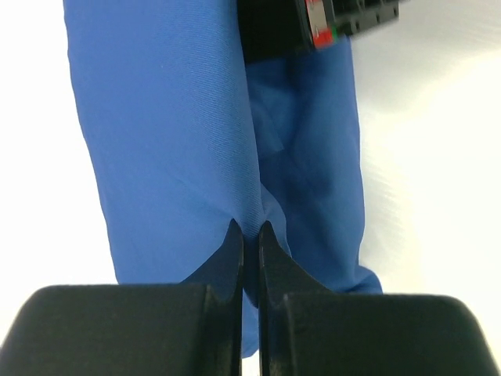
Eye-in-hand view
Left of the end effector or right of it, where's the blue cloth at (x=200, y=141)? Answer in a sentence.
Relative to the gripper, the blue cloth is on the left.

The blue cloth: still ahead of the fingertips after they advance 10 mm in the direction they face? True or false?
True

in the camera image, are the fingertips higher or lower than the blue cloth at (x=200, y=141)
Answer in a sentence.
The fingertips are lower in the camera image.

